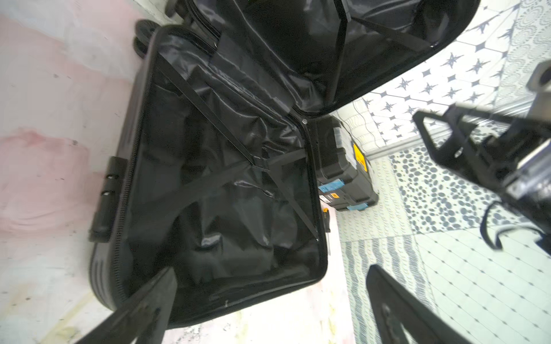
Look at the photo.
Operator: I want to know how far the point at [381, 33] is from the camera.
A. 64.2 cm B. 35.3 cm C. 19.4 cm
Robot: B
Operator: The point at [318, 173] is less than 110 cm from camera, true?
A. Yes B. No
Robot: A
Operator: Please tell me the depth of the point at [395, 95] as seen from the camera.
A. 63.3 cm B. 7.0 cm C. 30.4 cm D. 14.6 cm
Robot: A
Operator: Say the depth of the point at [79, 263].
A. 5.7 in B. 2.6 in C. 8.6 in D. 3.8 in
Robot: C
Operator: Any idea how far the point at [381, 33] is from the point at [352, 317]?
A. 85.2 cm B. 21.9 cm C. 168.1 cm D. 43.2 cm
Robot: A
